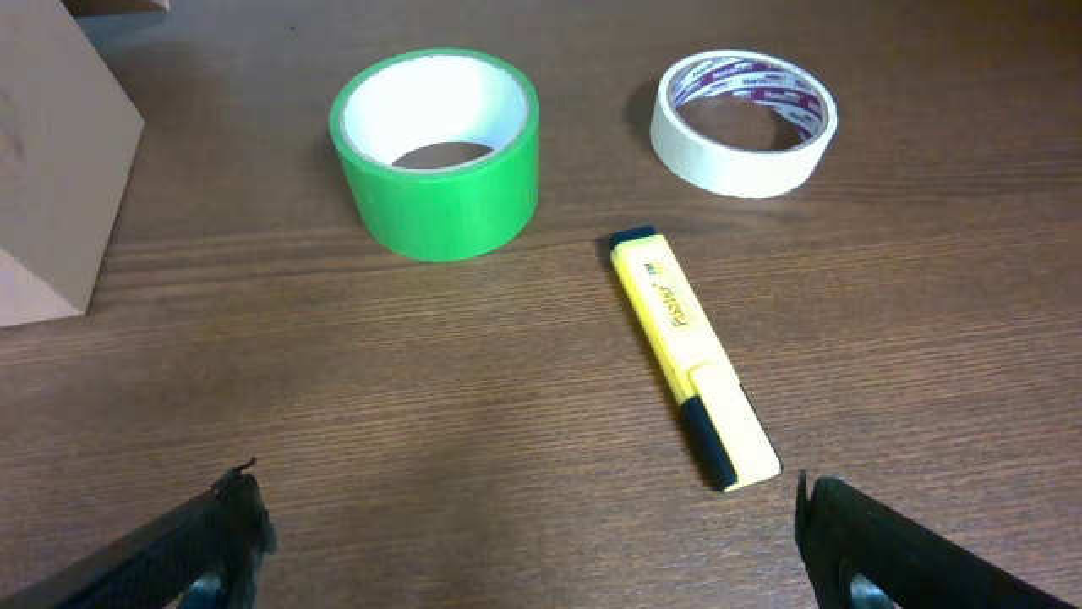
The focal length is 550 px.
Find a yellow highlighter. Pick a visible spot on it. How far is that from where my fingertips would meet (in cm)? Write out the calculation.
Where the fingertips would meet: at (534, 504), depth ≈ 9.5 cm
Yellow highlighter: at (731, 442), depth ≈ 18.9 cm
Forward = object depth - fingertip depth = 18.9 - 9.5 = 9.4 cm
Right of the fingertips ≈ 6.8 cm
Down from the fingertips ≈ 1.4 cm
Total distance = sqrt(forward^2 + right^2 + down^2) = sqrt(9.4^2 + 6.8^2 + 1.4^2) = 11.7 cm
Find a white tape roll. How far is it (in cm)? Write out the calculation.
Position in the image: (753, 175)
Edges: (655, 106), (829, 141)
Size in the image = sqrt((829 - 655)^2 + (141 - 106)^2) = 177 px
Real size ≈ 8.4 cm
Distance from the camera = focal length * real size / size in the image = 550 * 8.4 / 177 = 26.1 cm
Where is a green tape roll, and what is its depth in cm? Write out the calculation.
Position in the image: (433, 95)
Edges: (434, 49), (434, 259)
Size in the image = 259 - 49 = 210 px
Real size ≈ 10.0 cm
Distance from the camera = focal length * real size / size in the image = 550 * 10.0 / 210 = 26.2 cm
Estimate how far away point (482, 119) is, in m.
0.28
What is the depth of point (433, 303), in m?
0.24
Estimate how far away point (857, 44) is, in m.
0.35
